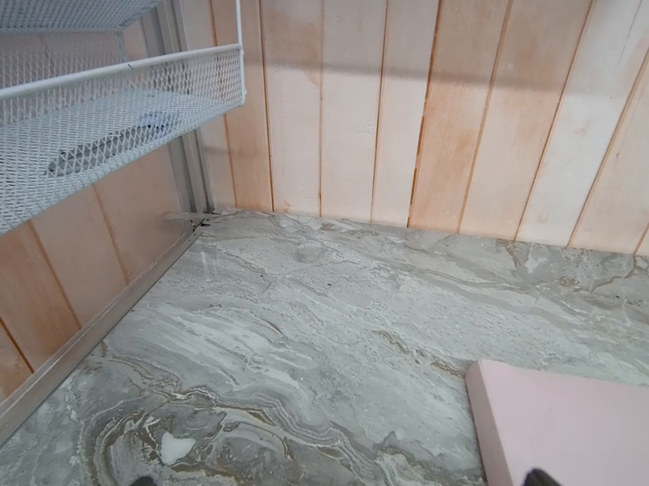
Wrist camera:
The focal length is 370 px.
Query: For this image, is point 589,426 less than 500mm away from the camera?
Result: Yep.
Query: quick check: point 568,318 or point 646,119 closer to cam? Tell me briefly.
Result: Comparing how far point 568,318 and point 646,119 are from the camera, the nearer is point 568,318.
Query: checking depth order, point 316,78 or point 106,143 nearer the camera? Tell me briefly.
Result: Of point 316,78 and point 106,143, nearest the camera position is point 106,143.
